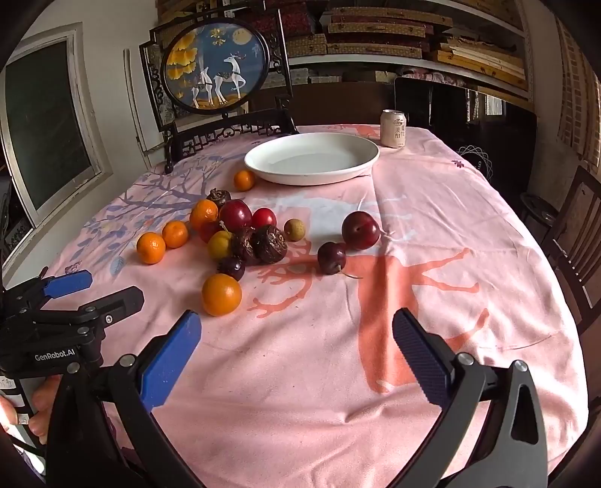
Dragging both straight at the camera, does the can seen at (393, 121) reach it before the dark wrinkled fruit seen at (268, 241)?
no
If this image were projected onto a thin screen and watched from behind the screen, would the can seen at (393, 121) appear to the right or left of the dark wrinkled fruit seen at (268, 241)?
left
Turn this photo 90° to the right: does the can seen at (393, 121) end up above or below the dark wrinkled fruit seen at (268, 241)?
below
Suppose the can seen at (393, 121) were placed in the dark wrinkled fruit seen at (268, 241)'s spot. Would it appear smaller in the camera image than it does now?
no
